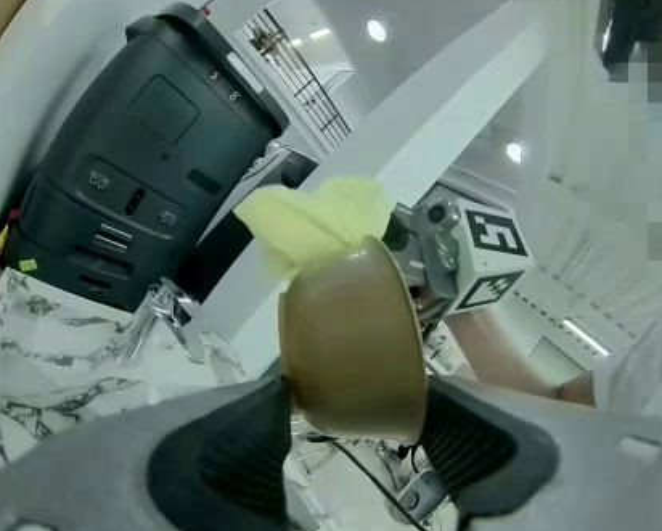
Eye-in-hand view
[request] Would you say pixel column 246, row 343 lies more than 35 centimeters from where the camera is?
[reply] yes
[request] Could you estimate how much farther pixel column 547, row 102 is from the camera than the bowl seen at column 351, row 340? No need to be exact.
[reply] 90 centimeters
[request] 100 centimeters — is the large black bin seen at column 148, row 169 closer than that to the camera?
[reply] yes
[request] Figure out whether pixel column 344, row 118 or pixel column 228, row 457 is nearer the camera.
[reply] pixel column 228, row 457
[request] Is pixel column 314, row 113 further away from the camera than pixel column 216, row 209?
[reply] yes
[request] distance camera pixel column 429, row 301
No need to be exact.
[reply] 18 centimeters
